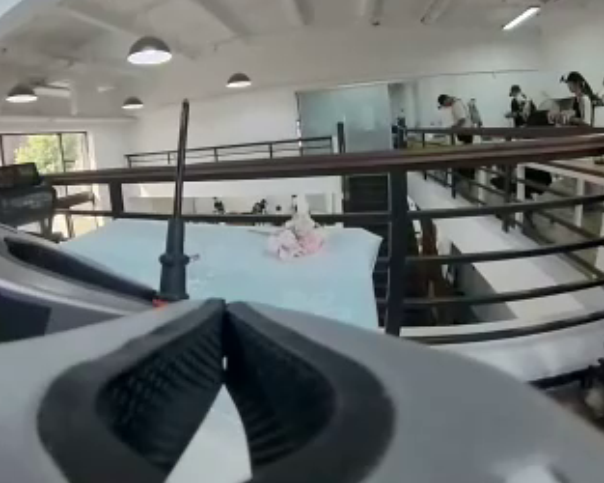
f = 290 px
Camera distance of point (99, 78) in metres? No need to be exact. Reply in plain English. Point (99, 78) sits about 4.6 m away.
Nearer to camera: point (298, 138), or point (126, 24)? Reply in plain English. Closer: point (126, 24)
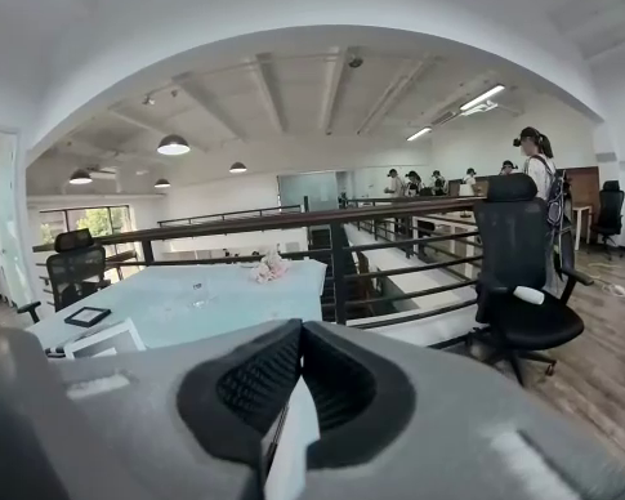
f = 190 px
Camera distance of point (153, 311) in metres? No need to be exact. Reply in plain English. Point (153, 311) sits about 0.5 m away.
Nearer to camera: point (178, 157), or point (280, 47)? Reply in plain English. Closer: point (280, 47)
